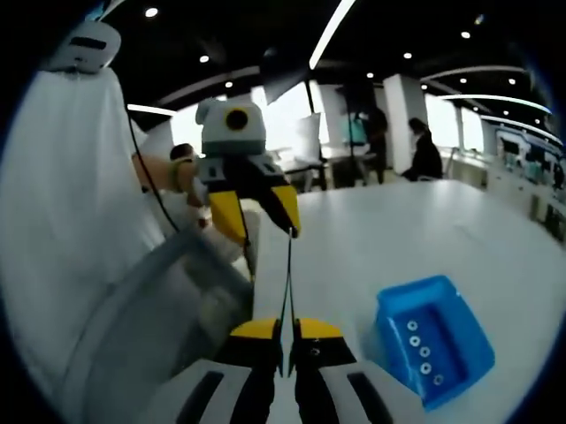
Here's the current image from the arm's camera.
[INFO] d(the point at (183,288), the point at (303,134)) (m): 0.913
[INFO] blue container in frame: YES
